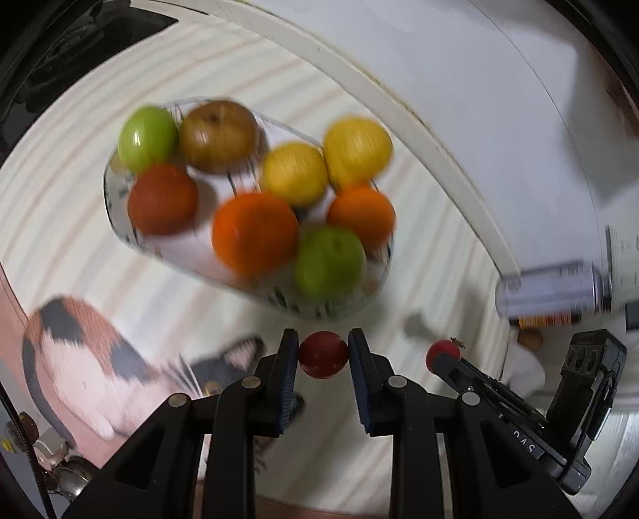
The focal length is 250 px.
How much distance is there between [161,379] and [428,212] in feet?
1.192

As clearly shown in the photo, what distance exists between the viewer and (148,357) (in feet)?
0.506

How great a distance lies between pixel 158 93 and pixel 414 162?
354mm

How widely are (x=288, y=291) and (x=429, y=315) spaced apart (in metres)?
0.192

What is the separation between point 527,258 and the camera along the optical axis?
334mm

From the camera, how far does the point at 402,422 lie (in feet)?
0.181

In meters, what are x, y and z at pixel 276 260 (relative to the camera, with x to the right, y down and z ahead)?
(-0.030, -0.007, 0.163)

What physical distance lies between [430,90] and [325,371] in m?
0.336

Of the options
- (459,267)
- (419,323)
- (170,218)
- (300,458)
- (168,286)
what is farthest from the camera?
(459,267)

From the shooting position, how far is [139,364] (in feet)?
0.490

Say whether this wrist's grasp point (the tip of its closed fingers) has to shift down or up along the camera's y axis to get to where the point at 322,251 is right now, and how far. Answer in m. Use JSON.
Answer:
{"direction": "up", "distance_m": 0.048}

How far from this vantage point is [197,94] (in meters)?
0.195

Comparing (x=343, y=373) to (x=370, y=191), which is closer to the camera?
(x=370, y=191)

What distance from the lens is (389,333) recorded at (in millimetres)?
254

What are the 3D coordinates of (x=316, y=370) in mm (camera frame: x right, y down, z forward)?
(-2, 49, 114)

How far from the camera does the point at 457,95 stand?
0.212 metres

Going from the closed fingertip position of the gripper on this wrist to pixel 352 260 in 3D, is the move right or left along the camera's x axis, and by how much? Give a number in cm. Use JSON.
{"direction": "right", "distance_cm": 2.2}

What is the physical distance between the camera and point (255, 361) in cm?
19.3

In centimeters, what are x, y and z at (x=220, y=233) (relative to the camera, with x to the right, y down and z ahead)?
(-6.6, -2.5, 15.0)

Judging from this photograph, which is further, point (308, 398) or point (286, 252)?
point (308, 398)

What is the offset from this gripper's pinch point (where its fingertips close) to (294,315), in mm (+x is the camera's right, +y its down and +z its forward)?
(-24, 4, 82)

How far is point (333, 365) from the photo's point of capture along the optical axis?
11.4 centimetres

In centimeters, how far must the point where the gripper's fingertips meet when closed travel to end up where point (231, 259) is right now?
7.6

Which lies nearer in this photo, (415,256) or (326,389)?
(326,389)

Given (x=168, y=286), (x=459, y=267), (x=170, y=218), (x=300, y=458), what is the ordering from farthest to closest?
(x=459, y=267) → (x=300, y=458) → (x=168, y=286) → (x=170, y=218)

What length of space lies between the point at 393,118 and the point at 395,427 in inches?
14.05

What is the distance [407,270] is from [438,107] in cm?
22.5
